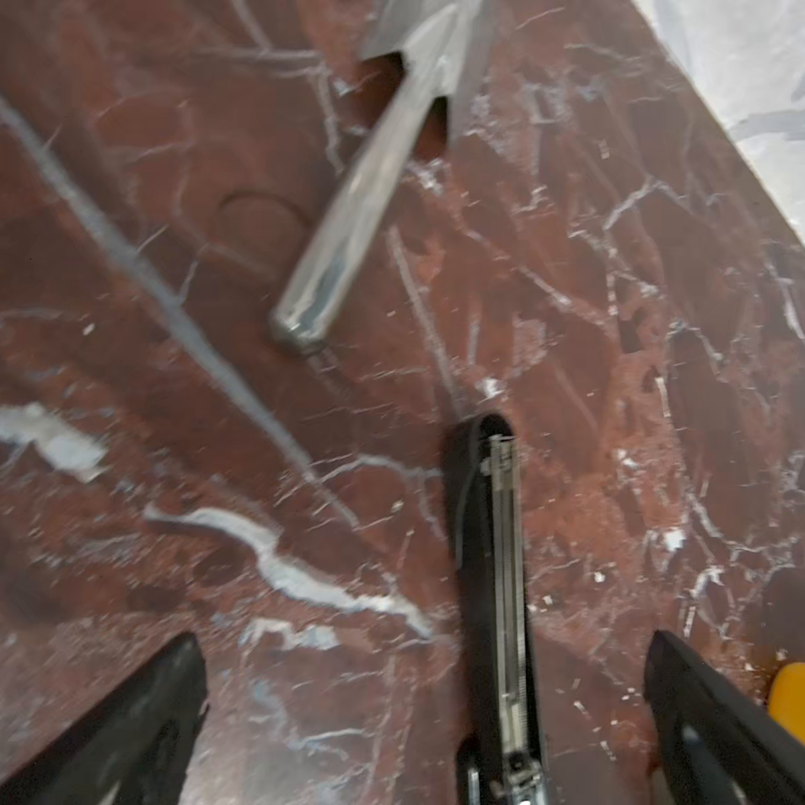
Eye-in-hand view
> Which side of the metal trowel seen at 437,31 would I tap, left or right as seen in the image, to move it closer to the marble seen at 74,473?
right
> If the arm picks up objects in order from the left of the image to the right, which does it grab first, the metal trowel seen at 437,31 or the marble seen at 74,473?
the marble
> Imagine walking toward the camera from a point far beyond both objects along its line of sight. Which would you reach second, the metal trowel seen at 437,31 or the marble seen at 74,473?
the marble
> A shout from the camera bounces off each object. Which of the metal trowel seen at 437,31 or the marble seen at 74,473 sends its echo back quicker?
the marble
